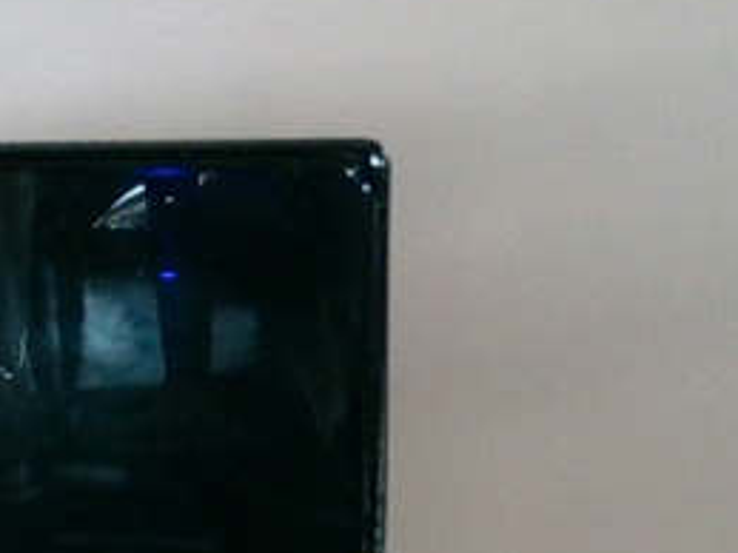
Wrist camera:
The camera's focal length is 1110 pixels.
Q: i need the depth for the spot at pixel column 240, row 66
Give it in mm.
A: The depth is 277 millimetres.
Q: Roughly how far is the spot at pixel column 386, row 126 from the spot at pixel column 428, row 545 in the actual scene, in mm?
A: That's roughly 119 millimetres.
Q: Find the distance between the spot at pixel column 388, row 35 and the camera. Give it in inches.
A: I'd estimate 11.2 inches.
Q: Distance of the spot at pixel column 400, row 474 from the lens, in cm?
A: That's 31.3 centimetres.
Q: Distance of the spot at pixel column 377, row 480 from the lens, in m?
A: Approximately 0.130 metres.
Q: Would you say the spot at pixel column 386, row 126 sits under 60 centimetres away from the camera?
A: yes
